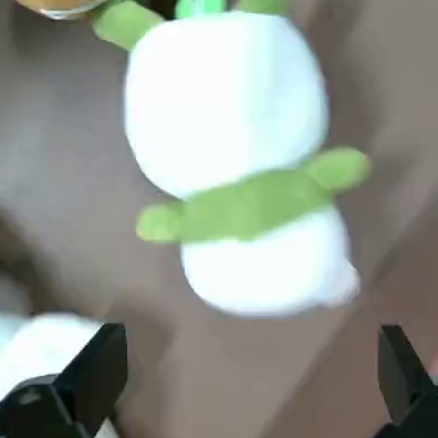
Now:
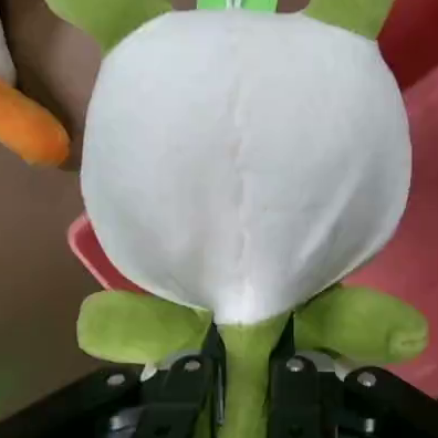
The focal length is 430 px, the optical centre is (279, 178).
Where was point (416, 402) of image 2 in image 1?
on the gripper
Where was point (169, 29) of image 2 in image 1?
moved
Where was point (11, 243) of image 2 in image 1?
out of view
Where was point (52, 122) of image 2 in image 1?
out of view
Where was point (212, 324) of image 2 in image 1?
moved
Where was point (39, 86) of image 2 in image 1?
out of view
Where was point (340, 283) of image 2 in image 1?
moved
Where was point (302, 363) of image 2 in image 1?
on the gripper
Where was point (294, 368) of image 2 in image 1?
on the gripper
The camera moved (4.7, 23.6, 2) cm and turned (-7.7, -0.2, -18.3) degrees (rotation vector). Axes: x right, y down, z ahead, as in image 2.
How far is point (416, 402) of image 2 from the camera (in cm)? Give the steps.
Match in image 1: it moves with the camera, so can't triangulate
Depth ≈ 9.4 cm
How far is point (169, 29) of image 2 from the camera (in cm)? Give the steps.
Match in image 1: it moved, so can't triangulate
Depth ≈ 13.0 cm
